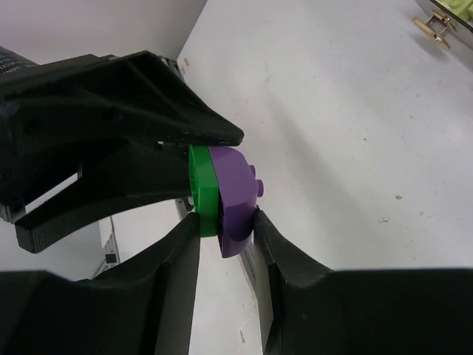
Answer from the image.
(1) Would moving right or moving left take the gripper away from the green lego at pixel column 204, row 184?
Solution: right
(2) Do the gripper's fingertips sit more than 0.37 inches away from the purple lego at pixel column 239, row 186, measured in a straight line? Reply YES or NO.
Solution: YES.
